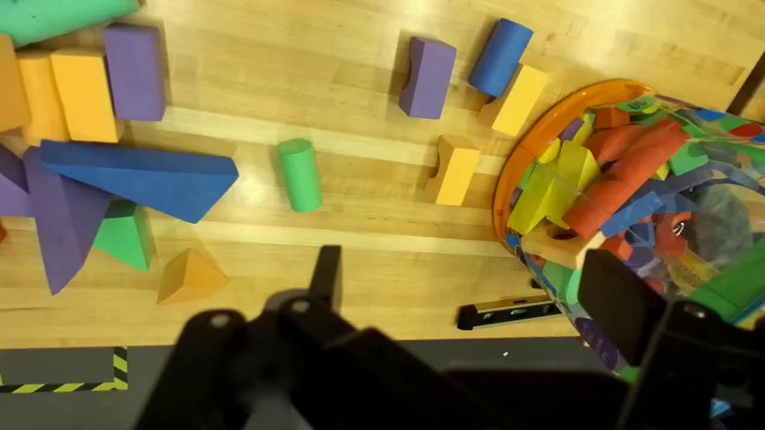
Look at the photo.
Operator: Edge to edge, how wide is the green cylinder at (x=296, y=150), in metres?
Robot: 0.036 metres
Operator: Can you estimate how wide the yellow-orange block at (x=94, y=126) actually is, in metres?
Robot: 0.039 metres
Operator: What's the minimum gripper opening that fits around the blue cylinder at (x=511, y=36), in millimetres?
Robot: 40 millimetres
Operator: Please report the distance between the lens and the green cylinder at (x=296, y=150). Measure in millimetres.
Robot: 462 millimetres
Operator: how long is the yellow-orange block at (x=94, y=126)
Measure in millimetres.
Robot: 78 millimetres
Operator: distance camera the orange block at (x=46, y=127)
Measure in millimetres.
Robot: 377 millimetres
